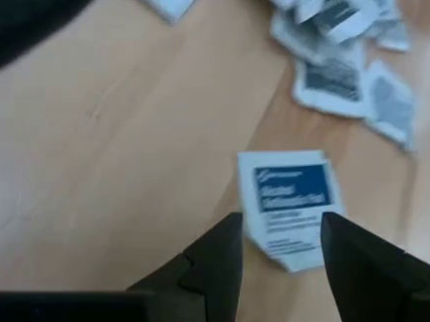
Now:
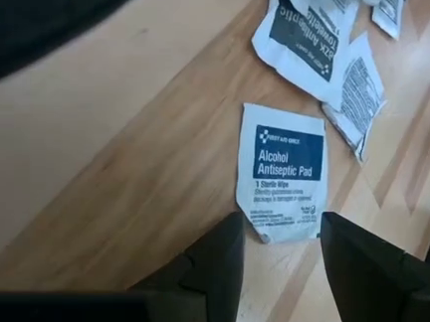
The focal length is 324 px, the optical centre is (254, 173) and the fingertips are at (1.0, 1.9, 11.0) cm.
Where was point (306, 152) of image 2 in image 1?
[310, 181]
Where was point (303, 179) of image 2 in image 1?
[314, 205]
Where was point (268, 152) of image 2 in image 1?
[271, 188]
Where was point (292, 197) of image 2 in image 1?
[306, 224]
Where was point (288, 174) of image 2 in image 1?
[297, 203]
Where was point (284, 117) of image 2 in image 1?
[280, 156]
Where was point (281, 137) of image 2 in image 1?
[281, 173]
